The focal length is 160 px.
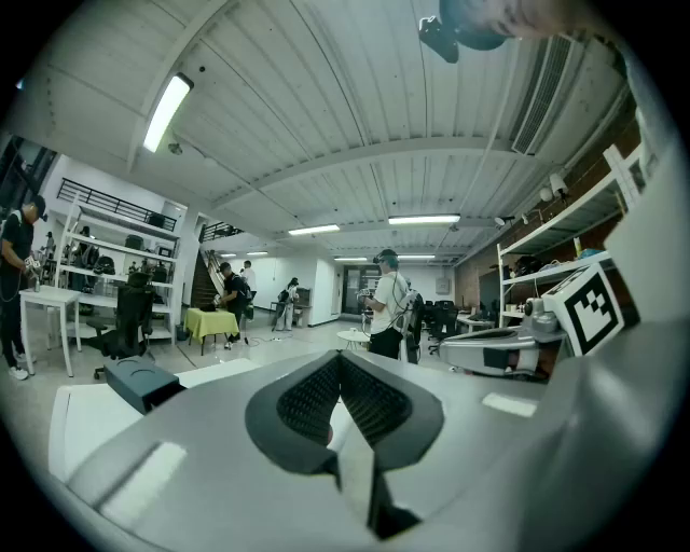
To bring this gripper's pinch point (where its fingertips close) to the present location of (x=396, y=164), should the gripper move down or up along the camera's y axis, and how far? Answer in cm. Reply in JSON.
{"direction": "up", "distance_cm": 152.7}

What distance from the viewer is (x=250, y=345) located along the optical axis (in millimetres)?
2800

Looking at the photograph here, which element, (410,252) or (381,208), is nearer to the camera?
(381,208)

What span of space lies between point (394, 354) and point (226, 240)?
21.566 feet

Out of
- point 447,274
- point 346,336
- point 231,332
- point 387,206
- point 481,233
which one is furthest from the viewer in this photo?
point 447,274

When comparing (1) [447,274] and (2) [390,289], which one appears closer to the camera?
(2) [390,289]

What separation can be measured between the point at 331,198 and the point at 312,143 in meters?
1.236

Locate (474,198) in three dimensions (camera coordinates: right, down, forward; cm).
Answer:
(235.0, -131.8, 222.4)

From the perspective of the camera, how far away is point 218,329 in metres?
2.135

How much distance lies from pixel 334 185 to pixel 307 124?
1.140 m

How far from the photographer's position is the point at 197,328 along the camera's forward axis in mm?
1874

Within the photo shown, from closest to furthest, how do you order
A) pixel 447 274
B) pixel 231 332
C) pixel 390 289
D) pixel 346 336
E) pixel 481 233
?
pixel 390 289 → pixel 346 336 → pixel 231 332 → pixel 481 233 → pixel 447 274

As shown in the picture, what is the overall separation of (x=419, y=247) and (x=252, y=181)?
4868mm

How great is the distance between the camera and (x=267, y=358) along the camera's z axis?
2.415 metres

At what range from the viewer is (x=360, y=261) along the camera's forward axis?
18.105 ft

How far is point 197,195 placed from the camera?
254.2 centimetres

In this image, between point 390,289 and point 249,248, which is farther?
point 249,248

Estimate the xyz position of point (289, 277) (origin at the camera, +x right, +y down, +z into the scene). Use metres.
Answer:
(-1.817, 0.131, 5.607)

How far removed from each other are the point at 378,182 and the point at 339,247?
3483mm

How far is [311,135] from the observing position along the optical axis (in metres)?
1.521

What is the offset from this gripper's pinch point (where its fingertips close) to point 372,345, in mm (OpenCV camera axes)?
(298, 640, 1369)

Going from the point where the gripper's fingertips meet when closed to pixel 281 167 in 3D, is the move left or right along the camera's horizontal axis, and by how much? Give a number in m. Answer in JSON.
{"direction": "left", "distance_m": 0.871}

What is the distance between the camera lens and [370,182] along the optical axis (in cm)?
232.0

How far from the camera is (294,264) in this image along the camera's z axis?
5597 millimetres

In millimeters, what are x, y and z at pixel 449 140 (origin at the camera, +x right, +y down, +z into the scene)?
(1157, -1429, 1253)

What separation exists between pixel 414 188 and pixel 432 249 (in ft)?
10.363

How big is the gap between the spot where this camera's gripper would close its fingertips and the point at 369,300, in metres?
1.448
